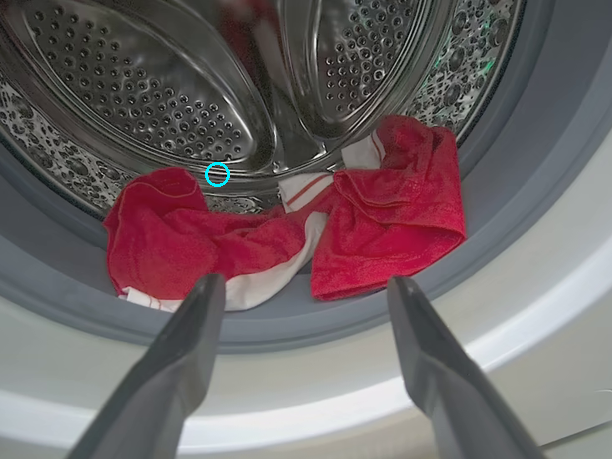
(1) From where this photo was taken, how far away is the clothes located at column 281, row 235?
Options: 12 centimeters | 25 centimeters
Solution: 25 centimeters
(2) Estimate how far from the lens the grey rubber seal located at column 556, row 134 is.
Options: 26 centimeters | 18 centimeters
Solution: 18 centimeters
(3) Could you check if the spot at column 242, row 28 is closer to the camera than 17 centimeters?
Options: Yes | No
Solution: No
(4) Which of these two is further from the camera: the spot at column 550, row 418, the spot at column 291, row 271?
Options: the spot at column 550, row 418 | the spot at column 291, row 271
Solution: the spot at column 550, row 418
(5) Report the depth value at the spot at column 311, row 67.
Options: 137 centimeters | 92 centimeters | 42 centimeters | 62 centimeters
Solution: 42 centimeters
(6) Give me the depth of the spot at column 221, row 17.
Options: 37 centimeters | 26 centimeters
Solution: 37 centimeters
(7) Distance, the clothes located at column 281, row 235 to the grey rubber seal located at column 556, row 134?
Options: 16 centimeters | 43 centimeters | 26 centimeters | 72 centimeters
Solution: 16 centimeters
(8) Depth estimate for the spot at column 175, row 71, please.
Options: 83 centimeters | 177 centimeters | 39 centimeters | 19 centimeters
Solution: 39 centimeters
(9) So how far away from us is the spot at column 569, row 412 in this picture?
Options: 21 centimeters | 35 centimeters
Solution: 35 centimeters
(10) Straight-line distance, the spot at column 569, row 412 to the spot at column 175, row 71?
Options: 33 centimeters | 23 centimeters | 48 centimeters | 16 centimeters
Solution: 48 centimeters
